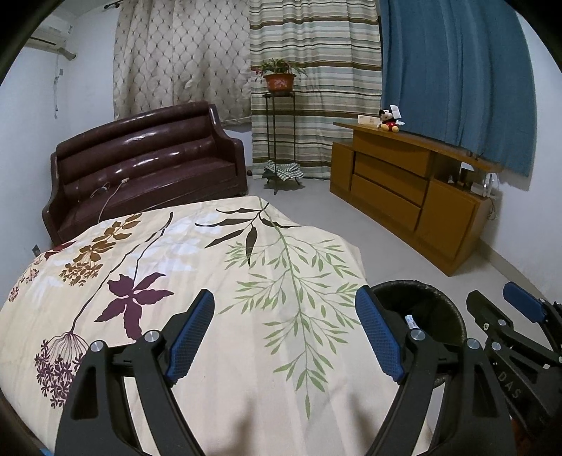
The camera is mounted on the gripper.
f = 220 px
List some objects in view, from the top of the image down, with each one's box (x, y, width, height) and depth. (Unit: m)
1. potted plant: [257, 59, 48, 34], 1.470 m
2. black metal plant stand: [262, 91, 34, 104], 2.045 m
3. brown leather sofa: [43, 101, 204, 145], 1.826 m
4. mickey mouse plush toy: [377, 105, 27, 28], 1.285 m
5. tissue box: [358, 115, 21, 11], 1.390 m
6. wooden cabinet: [330, 123, 171, 152], 1.236 m
7. checkered cloth: [264, 160, 40, 21], 2.006 m
8. black trash bin: [371, 280, 95, 107], 0.357 m

